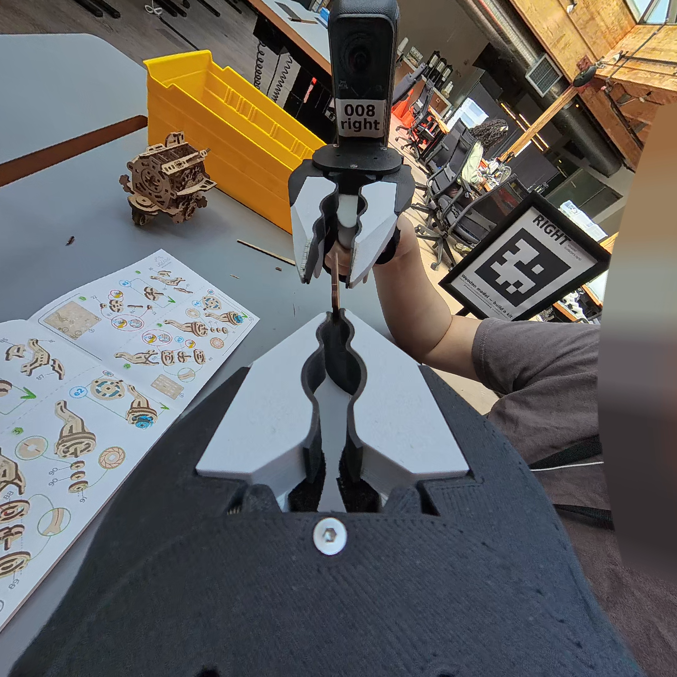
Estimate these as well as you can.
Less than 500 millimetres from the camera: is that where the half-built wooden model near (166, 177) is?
yes
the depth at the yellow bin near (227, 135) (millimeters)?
Close to 401 millimetres.
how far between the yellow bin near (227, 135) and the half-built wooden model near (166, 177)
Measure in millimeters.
Roughly 145 millimetres in a straight line.
